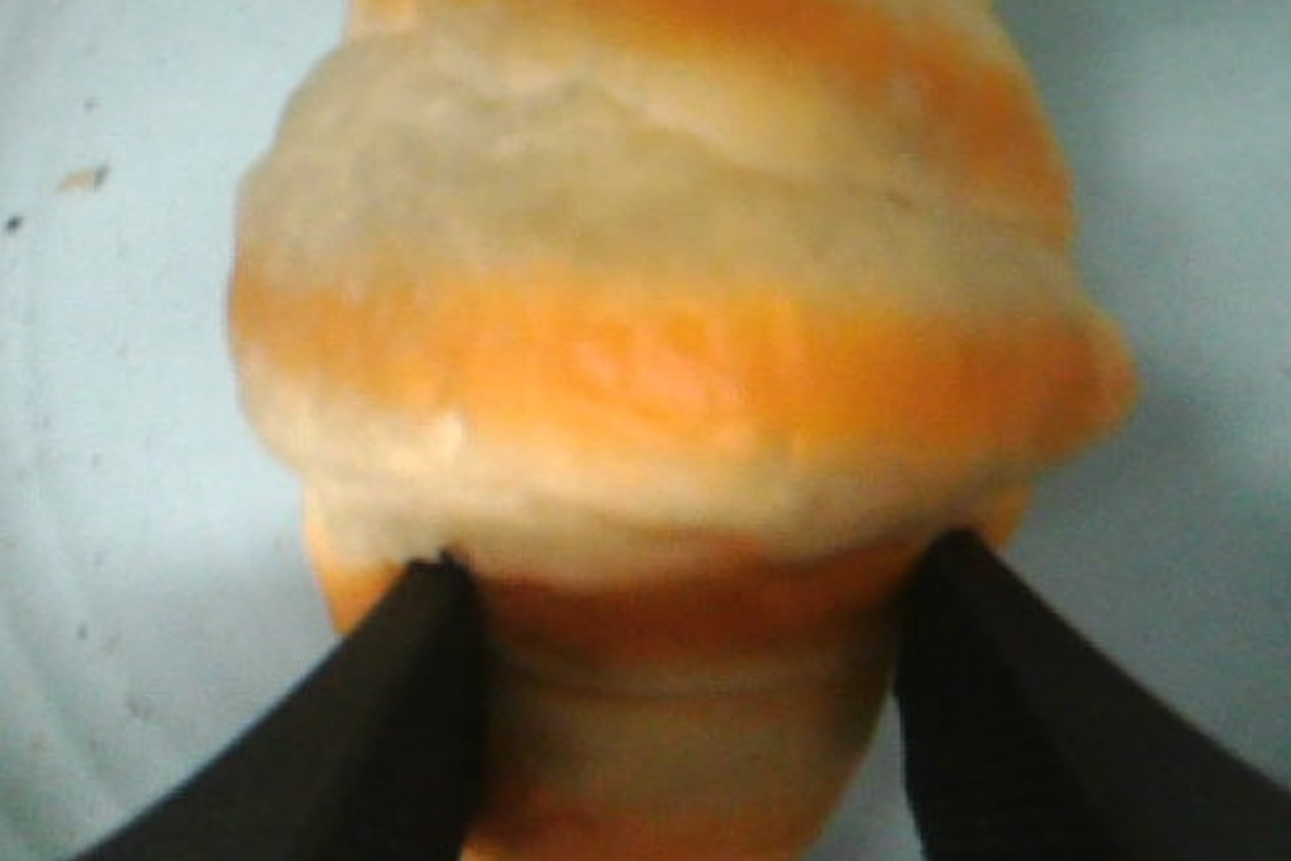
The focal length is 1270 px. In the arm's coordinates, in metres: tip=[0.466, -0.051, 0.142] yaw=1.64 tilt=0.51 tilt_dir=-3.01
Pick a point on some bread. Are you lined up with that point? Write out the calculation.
Bread: pixel (661, 296)
Spot straight below the gripper: (706, 640)
Offset right in the picture: about -0.001 m
Offset up in the picture: about 0.027 m
Picture right, in the arm's axes = (cos(yaw), sin(yaw)) = (cos(1.64), sin(1.64)) = (-0.069, 0.998)
Picture up, in the arm's axes = (-sin(yaw), cos(yaw)) = (-0.998, -0.069)
Move = offset right * picture right + offset up * picture up = -0.001 * (-0.069, 0.998) + 0.027 * (-0.998, -0.069) = (-0.027, -0.003) m
Target = tip + move = (0.466, -0.051) + (-0.027, -0.003) = (0.439, -0.054) m
Length of the move = sqrt((-0.027)^2 + (-0.003)^2) = 0.027 m
Lined up (within 0.02 m)? 0.027 >= 0.02, so no
